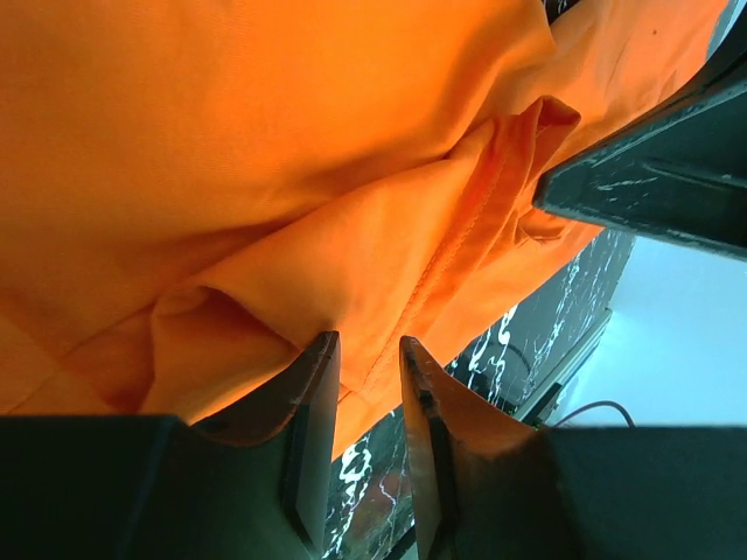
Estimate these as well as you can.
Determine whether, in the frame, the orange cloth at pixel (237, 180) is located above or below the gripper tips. Above.
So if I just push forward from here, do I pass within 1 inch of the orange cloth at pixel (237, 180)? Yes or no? No.
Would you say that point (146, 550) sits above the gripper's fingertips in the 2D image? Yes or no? No.
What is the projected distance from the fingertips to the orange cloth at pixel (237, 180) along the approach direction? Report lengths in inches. 0.4 inches.
